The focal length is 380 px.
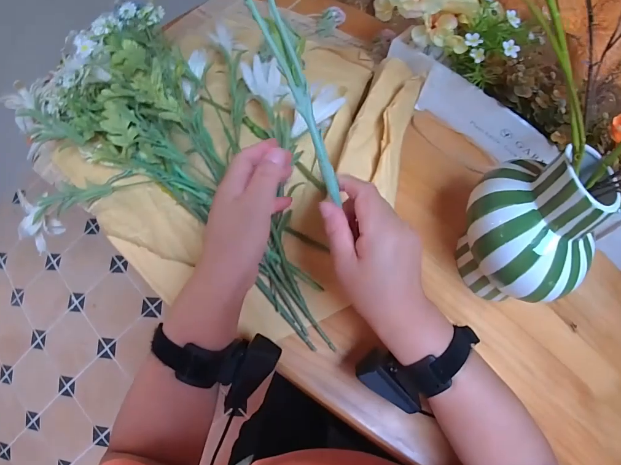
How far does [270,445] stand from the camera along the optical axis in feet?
1.536

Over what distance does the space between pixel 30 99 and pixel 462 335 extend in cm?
60.7

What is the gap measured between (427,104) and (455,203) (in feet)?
0.555

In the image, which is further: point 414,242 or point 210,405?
point 210,405

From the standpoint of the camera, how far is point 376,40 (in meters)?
0.543

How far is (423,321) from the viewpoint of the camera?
0.275 meters

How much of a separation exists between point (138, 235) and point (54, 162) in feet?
0.685

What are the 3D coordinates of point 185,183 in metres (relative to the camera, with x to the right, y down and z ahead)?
(-0.142, -0.058, 0.416)

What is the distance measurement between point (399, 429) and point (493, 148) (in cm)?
40.2

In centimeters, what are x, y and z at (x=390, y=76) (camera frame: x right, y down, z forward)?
(10.5, -20.5, 45.6)

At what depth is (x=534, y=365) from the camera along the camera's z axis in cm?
39.0

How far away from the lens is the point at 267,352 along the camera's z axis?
31.3cm

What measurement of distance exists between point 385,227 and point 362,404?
0.201 meters

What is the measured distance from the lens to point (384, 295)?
273 mm

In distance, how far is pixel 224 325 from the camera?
29.3 cm

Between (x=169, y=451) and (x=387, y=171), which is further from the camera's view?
(x=387, y=171)

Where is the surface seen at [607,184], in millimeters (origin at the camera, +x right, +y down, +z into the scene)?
(260, -50, 254)

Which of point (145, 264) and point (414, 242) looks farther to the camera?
point (145, 264)

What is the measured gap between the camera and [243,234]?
280mm

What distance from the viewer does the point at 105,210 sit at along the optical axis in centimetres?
39.0

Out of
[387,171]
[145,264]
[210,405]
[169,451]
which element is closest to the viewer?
[169,451]

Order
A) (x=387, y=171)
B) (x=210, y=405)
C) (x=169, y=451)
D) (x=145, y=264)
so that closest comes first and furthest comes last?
(x=169, y=451)
(x=210, y=405)
(x=145, y=264)
(x=387, y=171)

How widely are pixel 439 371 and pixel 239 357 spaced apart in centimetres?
16.4
